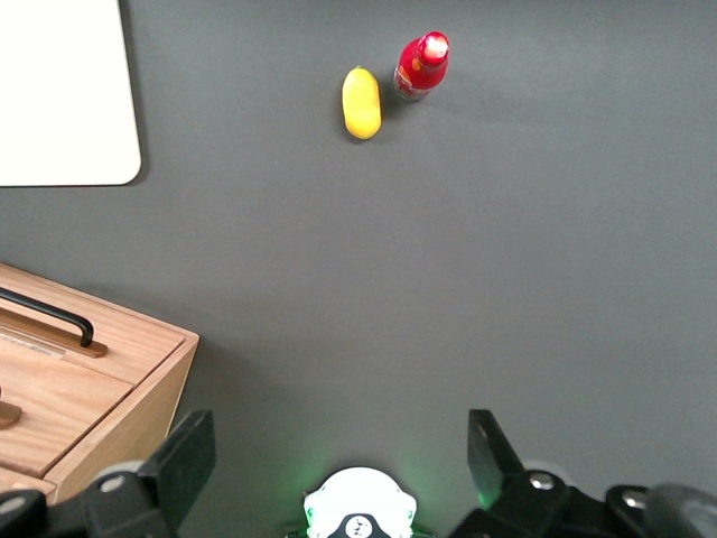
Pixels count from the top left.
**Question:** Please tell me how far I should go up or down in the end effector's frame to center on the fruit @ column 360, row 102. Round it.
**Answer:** up: 20 cm

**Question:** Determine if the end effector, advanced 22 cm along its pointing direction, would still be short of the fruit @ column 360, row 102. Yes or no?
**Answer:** yes

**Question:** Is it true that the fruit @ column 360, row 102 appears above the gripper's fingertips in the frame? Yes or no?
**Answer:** yes

